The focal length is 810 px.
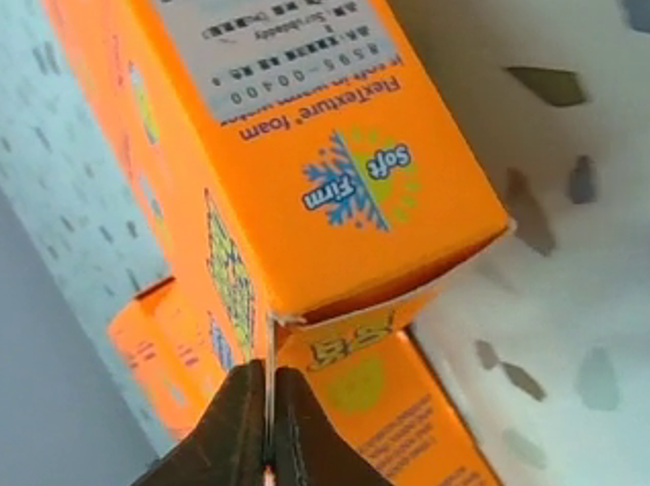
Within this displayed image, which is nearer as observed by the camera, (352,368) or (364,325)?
(364,325)

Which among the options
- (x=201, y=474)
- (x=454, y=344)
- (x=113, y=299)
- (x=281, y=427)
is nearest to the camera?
(x=201, y=474)

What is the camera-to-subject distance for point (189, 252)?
176 millimetres

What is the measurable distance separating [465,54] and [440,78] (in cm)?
1.0

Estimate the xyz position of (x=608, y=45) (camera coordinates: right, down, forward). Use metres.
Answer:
(0.047, -0.033, 0.139)

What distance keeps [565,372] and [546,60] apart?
3.03 inches

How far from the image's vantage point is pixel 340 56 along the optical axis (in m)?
0.13

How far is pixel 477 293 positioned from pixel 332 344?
6.7 cm

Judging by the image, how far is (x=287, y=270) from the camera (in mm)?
119

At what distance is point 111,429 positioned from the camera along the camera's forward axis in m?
0.79

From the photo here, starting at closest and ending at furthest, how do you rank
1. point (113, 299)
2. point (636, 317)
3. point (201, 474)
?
point (201, 474) → point (636, 317) → point (113, 299)

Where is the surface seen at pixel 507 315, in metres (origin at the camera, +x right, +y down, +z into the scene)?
(0.044, 0.018, 0.198)

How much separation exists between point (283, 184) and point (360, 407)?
0.12 m

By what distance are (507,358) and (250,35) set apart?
115 mm

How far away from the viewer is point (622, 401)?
180 mm

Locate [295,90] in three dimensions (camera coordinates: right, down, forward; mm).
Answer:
(-5, -24, 128)

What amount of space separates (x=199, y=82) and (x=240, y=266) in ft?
0.10

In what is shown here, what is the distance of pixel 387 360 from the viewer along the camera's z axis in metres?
0.23

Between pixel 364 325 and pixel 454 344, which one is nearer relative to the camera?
pixel 364 325

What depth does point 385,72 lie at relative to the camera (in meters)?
0.13

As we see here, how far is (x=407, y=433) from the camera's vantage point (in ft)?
0.76

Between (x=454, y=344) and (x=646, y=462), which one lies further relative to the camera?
(x=454, y=344)

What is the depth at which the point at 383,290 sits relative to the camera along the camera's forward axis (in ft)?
0.41
